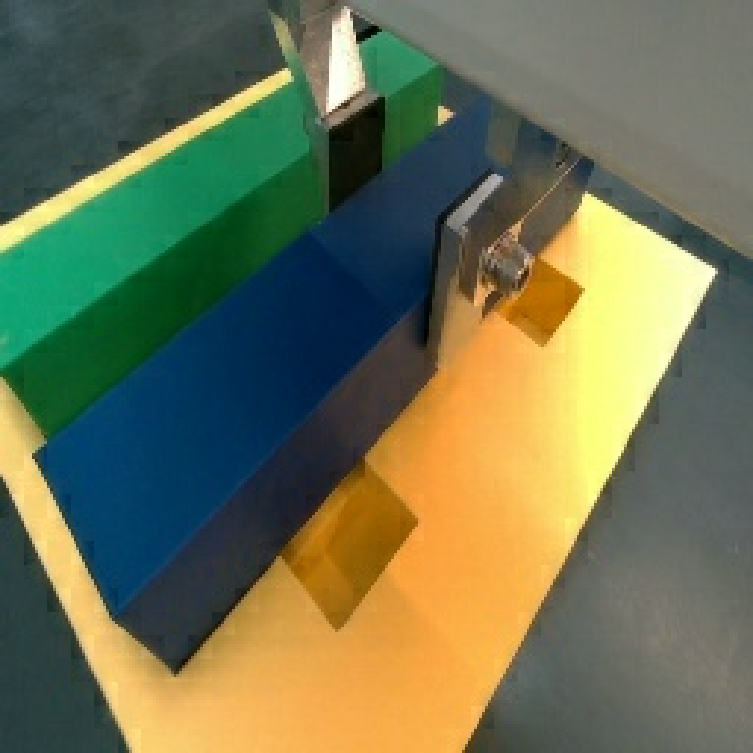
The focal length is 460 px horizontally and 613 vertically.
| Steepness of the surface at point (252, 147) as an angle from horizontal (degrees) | 2 |
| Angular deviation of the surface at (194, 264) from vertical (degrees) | 1 |
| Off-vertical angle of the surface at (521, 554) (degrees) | 90 |
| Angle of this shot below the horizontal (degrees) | 50 |
